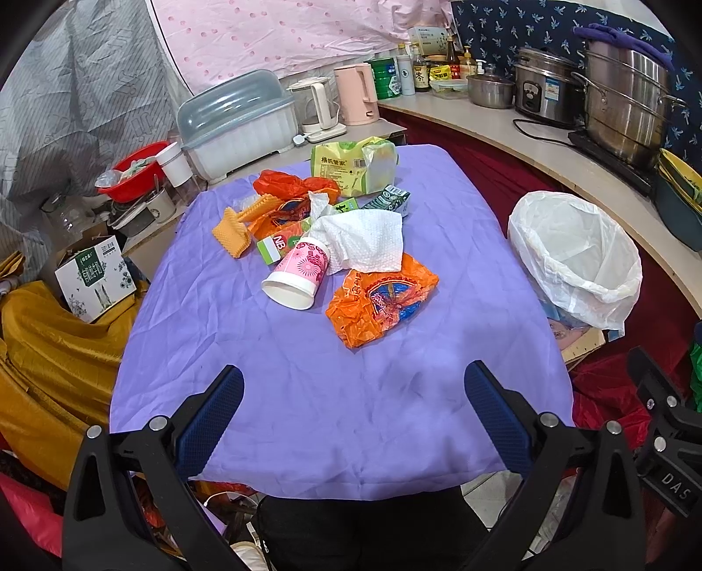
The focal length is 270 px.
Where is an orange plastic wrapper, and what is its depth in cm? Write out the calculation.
Pixel: (369, 304)
Opposite edges: (333, 326), (421, 265)
Size in the image = sqrt((421 - 333)^2 + (326 - 265)^2) = 107 px
Actual size: about 13.3 cm
Depth = focal length * actual size / size in the image = 270 * 13.3 / 107 = 33.6 cm
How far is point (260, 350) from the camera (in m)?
0.321
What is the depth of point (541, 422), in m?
0.059
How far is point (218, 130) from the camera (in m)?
0.658
